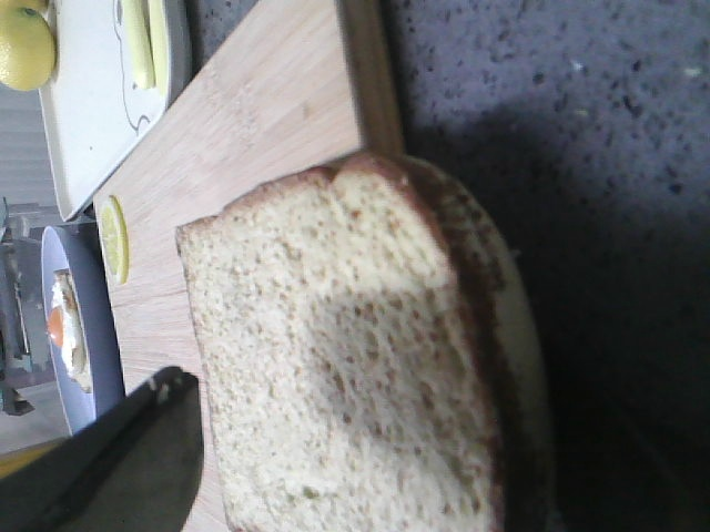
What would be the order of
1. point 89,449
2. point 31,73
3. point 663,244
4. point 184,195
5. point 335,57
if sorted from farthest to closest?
point 31,73, point 184,195, point 335,57, point 663,244, point 89,449

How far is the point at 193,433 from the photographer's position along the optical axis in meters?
0.112

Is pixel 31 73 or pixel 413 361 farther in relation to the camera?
pixel 31 73

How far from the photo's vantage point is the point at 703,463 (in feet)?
0.241

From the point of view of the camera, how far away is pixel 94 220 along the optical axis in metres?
0.489

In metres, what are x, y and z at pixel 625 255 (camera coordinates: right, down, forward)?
(0.054, 0.000, 0.108)

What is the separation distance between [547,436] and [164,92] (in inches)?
9.39

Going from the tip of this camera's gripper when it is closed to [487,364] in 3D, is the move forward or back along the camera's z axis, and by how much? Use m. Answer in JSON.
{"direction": "back", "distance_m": 0.019}

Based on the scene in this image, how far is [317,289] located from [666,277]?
0.244 ft

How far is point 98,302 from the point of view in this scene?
0.439 meters

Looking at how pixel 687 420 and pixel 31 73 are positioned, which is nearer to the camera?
pixel 687 420

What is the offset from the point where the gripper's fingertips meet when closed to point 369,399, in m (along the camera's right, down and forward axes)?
(0.001, 0.001, 0.006)

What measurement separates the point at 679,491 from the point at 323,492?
97mm

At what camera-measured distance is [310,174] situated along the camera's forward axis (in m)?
0.133

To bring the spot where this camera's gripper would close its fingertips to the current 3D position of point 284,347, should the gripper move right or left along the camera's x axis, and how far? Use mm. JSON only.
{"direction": "left", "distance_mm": 22}

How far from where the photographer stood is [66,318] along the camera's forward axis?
0.474m

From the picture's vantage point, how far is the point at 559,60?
0.115 metres

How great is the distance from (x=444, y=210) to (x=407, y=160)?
0.61 inches

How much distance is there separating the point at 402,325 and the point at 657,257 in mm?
50

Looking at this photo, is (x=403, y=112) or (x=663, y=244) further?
(x=403, y=112)

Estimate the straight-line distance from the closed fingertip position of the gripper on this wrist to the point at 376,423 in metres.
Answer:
0.009

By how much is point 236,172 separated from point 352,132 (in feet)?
0.246

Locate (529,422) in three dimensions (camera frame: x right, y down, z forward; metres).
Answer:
(0.032, 0.031, 0.099)

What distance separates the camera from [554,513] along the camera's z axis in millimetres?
105

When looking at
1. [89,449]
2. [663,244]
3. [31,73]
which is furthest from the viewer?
[31,73]

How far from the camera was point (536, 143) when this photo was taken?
12.1 cm

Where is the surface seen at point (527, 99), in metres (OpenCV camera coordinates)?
(0.039, -0.034, 0.121)
